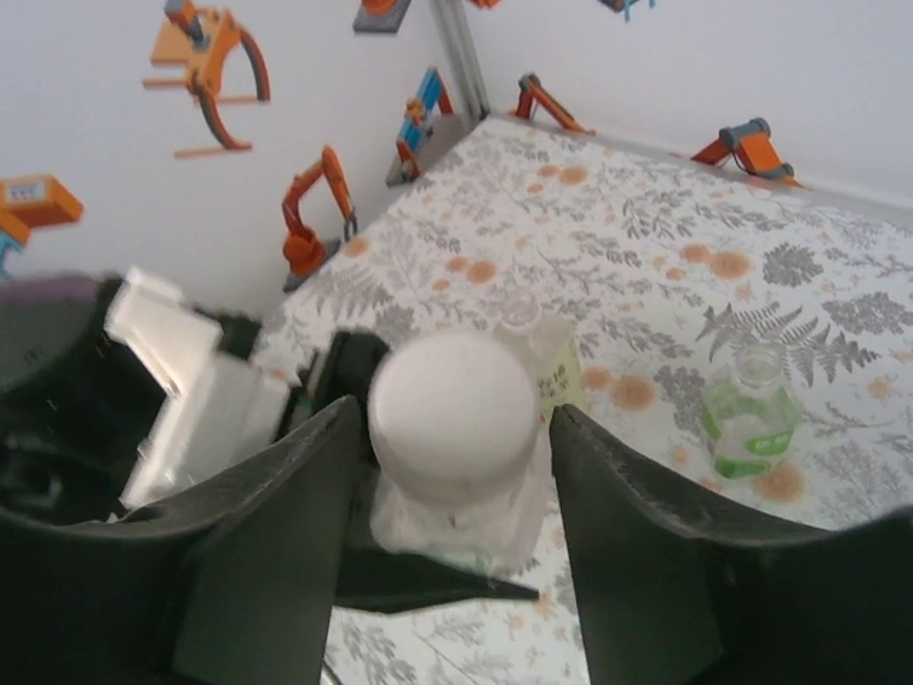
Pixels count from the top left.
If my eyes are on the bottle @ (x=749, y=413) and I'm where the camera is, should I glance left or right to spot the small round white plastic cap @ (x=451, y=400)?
left
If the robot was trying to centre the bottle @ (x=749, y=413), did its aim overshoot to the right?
no
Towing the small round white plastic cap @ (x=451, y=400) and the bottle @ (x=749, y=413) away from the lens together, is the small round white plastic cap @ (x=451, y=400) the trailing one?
yes
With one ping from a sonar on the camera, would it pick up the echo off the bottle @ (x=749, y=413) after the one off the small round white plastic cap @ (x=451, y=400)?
yes
